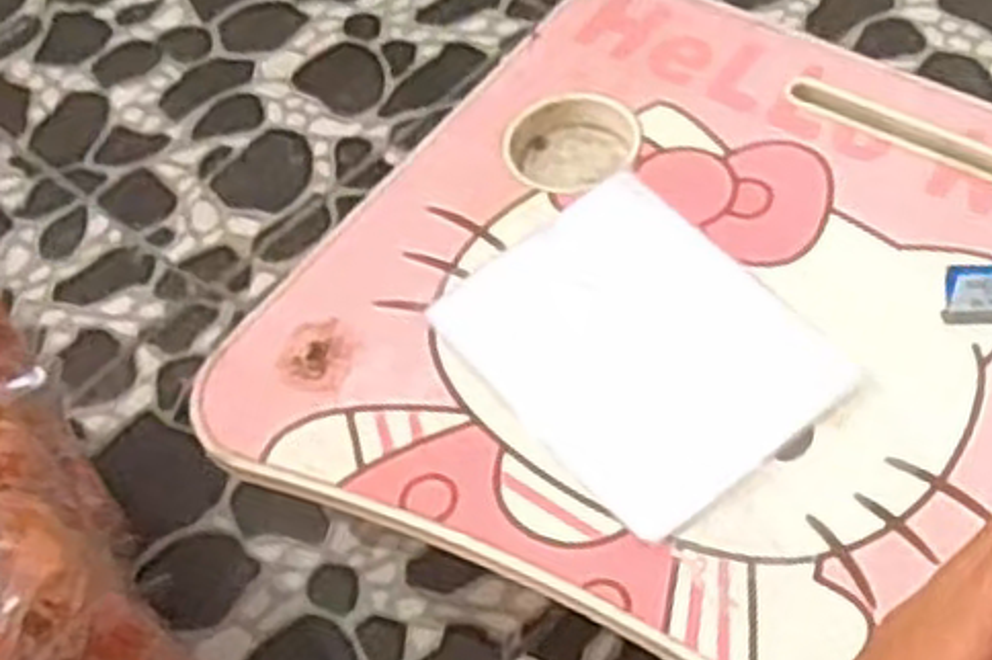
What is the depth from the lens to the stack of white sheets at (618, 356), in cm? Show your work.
Edges: (527, 237), (759, 469)
Actual span across the view: about 16.5 cm
Apparent span = sqrt((759 - 527)^2 + (469 - 237)^2) = 328 px
Focal length: about 1300 px
Depth = focal length * actual span / apparent span = 1300 * 16.5 / 328 = 65.4 cm
